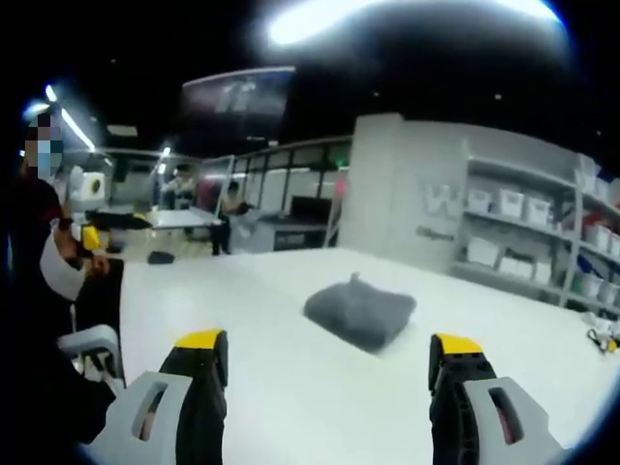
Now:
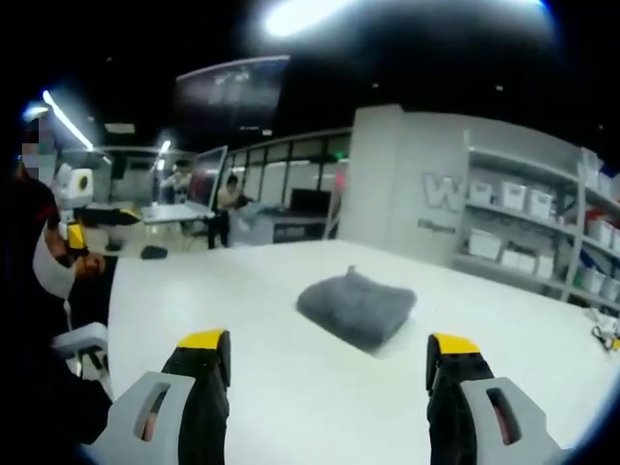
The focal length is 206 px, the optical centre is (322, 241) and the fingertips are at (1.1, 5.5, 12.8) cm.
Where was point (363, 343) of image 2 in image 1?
[366, 346]
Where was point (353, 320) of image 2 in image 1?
[356, 324]
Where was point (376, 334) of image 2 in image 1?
[379, 337]
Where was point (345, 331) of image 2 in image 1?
[349, 335]
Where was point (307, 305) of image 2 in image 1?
[314, 310]
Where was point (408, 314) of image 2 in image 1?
[408, 318]
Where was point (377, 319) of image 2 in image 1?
[379, 323]
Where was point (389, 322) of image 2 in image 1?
[391, 326]
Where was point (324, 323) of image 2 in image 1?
[329, 327]
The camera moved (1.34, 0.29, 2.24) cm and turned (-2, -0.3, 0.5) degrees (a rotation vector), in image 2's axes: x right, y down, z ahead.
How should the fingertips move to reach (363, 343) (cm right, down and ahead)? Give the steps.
Same point in image 1: (366, 346)
Lens distortion: too large to triangulate
Depth by eye ≈ 29.6 cm
Right of the camera ≈ 6.6 cm
Down from the camera ≈ 16.3 cm
Offset = (right, down, depth) − fingertips = (6.6, 16.3, 29.6) − (1.1, 5.5, 12.8) = (5.5, 10.8, 16.8) cm
Between the fingers? no
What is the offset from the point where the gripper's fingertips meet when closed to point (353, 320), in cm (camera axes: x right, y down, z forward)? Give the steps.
Same point in image 1: (356, 324)
Lens distortion: small
Corrected for the turn = (356, 324) rotated by (2, 0.3, -0.5) degrees = (357, 316)
Disparity in x = 357 − 353 = 4 px, too small to triangulate
Depth by eye ≈ 31.6 cm
Right of the camera ≈ 5.0 cm
Down from the camera ≈ 12.9 cm
Offset = (right, down, depth) − fingertips = (5.0, 12.9, 31.6) − (1.1, 5.5, 12.8) = (3.9, 7.4, 18.8) cm
Between the fingers? no
